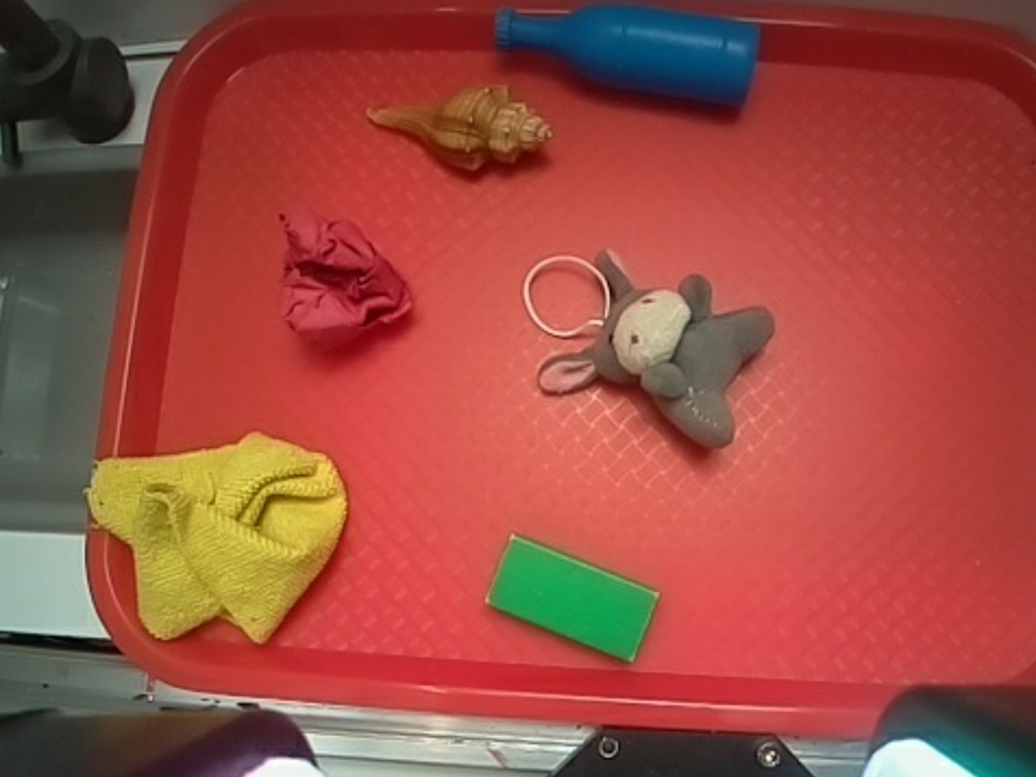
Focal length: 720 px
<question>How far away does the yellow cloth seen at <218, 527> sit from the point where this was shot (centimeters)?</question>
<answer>26.0</answer>
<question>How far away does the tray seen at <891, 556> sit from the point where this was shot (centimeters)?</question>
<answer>28.9</answer>
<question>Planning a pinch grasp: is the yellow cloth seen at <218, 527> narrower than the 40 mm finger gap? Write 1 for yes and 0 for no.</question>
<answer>0</answer>
